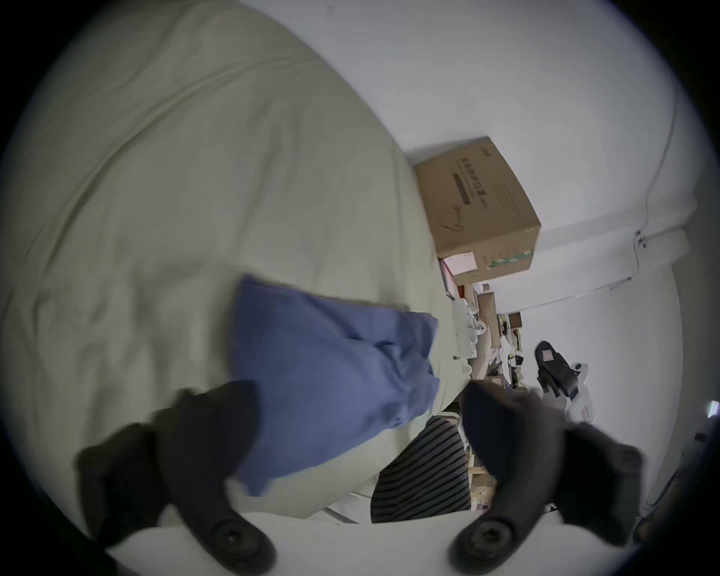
From where the picture was taken, the spot at pixel (502, 325) is about 2272 millimetres away.
From where the picture was taken, the spot at pixel (414, 297) is about 506 millimetres away.
From where the picture was taken, the spot at pixel (436, 346) is about 579 millimetres away.
From where the picture was taken, the spot at pixel (525, 210) is about 691 millimetres away.
From where the picture was taken, the spot at pixel (216, 136) is about 151 millimetres away.
From where the picture was taken, the spot at pixel (321, 144) is about 315 millimetres away.
